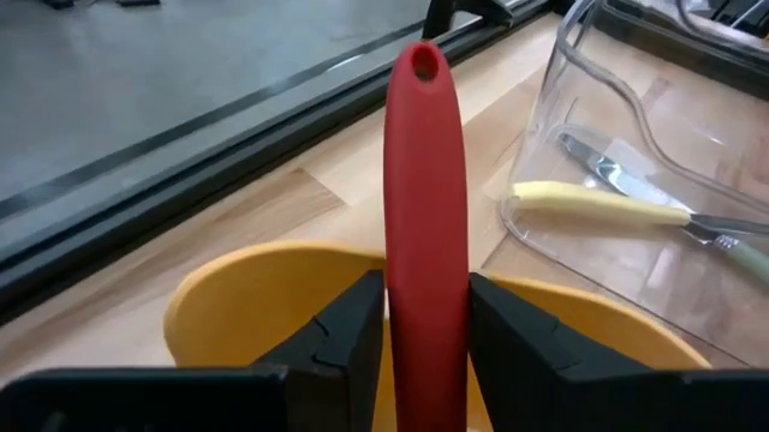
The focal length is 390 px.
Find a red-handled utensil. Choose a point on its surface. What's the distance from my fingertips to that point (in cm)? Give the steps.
Where the fingertips would meet: pixel (424, 287), depth ≈ 11.0 cm
Red-handled utensil: pixel (425, 186), depth ≈ 8.8 cm
Forward = object depth - fingertip depth = 8.8 - 11.0 = -2.2 cm
Right of the fingertips ≈ -0.2 cm
Down from the fingertips ≈ -2.7 cm
Total distance = sqrt(forward^2 + right^2 + down^2) = sqrt((-2.2)^2 + (-0.2)^2 + (-2.7)^2) = 3.5 cm
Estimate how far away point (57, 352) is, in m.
0.157
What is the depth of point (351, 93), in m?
0.273
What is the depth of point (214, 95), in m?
1.761
